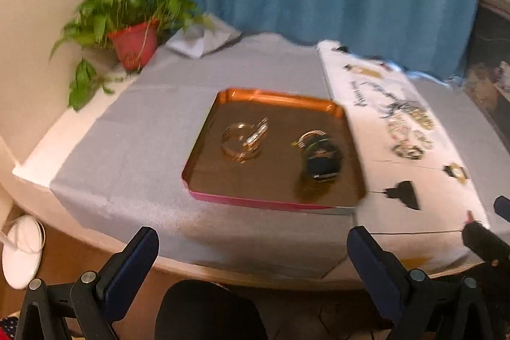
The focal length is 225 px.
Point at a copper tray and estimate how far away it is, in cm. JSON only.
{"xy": [239, 96], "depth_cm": 43.9}
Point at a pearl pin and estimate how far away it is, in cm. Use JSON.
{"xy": [258, 135], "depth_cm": 35.5}
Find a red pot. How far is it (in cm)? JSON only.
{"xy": [133, 42], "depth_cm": 46.6}
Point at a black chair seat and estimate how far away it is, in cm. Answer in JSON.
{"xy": [210, 330], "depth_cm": 18.6}
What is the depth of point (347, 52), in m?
0.673
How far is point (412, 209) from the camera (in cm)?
26.7
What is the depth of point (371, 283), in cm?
7.6
